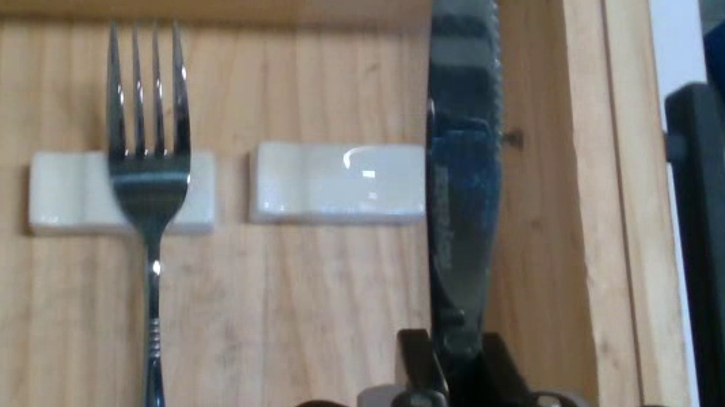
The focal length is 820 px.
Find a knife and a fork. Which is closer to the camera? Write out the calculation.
Knife: pixel (463, 149), depth ≈ 17.1 cm
Fork: pixel (148, 178), depth ≈ 33.4 cm
Comparison: 17.1 < 33.4
Closer: knife
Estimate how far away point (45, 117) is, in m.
0.357
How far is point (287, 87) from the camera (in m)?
0.374
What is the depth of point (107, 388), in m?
0.339
